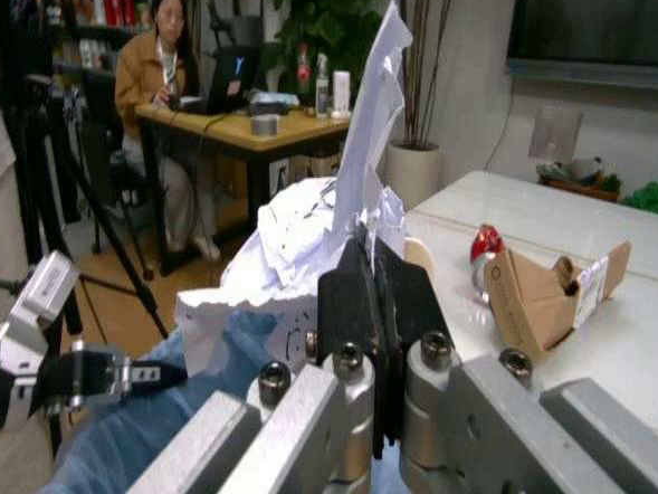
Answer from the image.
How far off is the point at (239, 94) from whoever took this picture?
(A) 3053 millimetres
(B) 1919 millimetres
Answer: (B)
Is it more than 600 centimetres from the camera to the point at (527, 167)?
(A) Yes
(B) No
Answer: (B)
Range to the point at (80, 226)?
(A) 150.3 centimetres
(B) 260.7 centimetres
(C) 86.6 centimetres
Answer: (B)
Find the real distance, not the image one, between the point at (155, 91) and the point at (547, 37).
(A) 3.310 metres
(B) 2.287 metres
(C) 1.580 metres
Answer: (B)
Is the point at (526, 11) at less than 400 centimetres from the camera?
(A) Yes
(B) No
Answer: (A)
